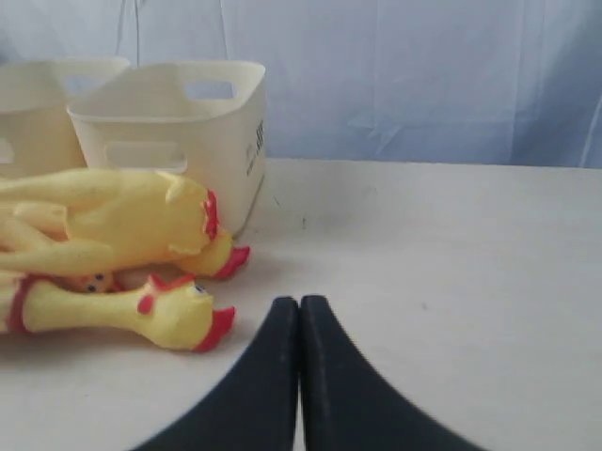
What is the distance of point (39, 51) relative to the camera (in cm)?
84.9

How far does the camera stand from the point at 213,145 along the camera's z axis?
443 millimetres

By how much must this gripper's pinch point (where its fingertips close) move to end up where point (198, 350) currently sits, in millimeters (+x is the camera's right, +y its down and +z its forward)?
(-80, 83, 250)

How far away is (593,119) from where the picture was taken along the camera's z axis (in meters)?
0.703

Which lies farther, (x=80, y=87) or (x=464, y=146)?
(x=464, y=146)

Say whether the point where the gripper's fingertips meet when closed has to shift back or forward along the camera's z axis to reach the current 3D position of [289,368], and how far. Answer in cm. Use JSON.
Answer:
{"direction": "back", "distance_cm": 3.6}

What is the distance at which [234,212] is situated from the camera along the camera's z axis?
498mm

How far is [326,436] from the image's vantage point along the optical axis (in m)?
0.062

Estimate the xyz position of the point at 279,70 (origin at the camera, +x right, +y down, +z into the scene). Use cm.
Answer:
(-3.3, -22.5, 77.1)

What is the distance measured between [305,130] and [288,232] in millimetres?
335

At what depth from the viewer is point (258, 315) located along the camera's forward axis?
0.405 metres

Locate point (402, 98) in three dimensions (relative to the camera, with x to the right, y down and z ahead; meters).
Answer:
(0.165, -0.175, 0.750)

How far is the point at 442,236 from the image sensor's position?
505 mm

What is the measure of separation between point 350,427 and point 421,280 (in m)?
0.394

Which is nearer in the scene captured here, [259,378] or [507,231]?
[259,378]

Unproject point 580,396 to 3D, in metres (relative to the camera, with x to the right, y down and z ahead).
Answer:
(0.195, 0.133, 0.325)

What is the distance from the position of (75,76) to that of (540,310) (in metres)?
0.666

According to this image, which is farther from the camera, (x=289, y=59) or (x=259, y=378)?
(x=289, y=59)

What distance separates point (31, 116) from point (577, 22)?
2.271 feet

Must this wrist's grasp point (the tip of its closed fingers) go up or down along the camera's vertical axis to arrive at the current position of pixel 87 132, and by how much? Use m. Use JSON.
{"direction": "up", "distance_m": 0.102}

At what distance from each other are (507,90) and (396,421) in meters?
0.742

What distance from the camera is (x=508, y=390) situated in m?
0.331

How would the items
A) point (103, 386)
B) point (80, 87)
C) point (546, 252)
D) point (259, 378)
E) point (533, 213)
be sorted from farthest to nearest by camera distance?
point (80, 87) > point (533, 213) > point (546, 252) > point (103, 386) > point (259, 378)

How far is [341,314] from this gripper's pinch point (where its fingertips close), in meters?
0.292

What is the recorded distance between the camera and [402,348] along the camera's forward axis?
36.8cm

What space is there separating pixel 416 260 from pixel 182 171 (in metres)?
0.248

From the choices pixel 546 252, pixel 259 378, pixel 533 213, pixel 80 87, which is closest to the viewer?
pixel 259 378
